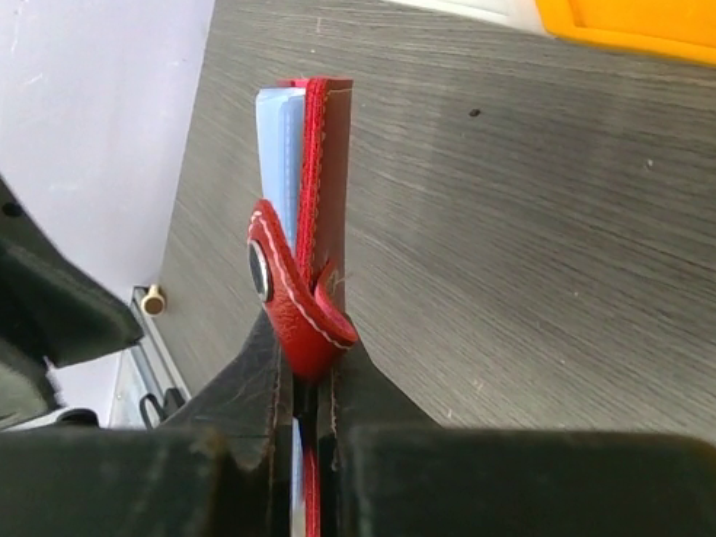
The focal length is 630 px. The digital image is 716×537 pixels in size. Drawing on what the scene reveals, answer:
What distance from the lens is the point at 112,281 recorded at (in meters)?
0.745

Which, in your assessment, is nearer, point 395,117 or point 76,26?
point 395,117

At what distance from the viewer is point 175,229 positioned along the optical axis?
25.85 inches

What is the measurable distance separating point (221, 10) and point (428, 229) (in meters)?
0.395

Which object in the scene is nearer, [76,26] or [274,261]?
[274,261]

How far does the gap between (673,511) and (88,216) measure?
0.748m

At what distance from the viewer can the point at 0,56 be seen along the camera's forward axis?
599 mm

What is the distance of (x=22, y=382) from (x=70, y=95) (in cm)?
55.8

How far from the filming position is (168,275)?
0.665m

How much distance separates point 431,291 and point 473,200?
0.049 meters

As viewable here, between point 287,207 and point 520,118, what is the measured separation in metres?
0.173

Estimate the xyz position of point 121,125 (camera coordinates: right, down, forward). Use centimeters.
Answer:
(-26.3, -15.9, 68.1)

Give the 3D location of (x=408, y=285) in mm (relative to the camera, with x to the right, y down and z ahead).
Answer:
(25, 9, 321)

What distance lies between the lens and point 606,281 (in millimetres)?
227

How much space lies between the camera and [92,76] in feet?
2.121

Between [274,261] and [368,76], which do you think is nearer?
[274,261]

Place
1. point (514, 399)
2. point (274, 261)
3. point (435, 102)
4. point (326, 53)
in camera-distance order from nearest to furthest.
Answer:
point (274, 261) < point (514, 399) < point (435, 102) < point (326, 53)

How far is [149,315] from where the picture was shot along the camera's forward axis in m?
0.706

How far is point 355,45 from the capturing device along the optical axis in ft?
1.247

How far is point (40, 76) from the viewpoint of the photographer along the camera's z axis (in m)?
0.623

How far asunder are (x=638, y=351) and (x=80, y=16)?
623 millimetres

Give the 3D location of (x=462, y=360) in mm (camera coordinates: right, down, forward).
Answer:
(46, 41, 285)

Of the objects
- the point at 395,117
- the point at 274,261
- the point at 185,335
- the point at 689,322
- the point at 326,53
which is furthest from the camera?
the point at 185,335
